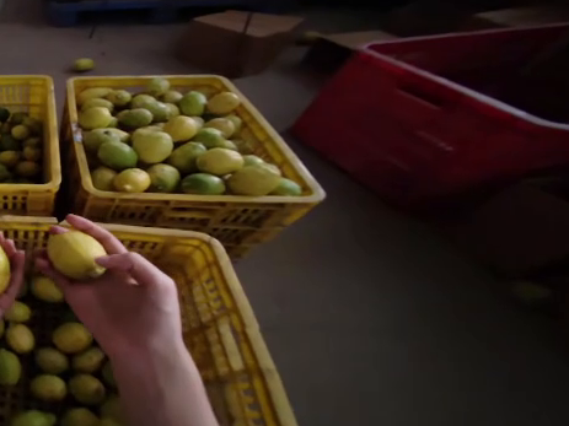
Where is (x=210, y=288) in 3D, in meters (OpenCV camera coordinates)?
(-0.073, 0.143, 0.654)

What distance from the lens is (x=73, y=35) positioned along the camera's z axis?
1.555 metres

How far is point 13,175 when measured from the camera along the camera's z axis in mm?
799

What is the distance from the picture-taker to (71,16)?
1562 mm

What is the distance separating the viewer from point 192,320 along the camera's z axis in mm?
693

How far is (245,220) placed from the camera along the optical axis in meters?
0.834

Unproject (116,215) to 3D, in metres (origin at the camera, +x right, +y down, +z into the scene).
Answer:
(-0.213, 0.017, 0.706)

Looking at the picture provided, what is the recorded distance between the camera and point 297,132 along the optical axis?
146.0 cm

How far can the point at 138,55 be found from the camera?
61.18 inches

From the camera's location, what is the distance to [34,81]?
0.832 meters

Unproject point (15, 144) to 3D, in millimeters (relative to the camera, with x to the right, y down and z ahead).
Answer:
(-494, -201, 831)

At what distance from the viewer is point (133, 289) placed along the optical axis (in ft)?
1.008
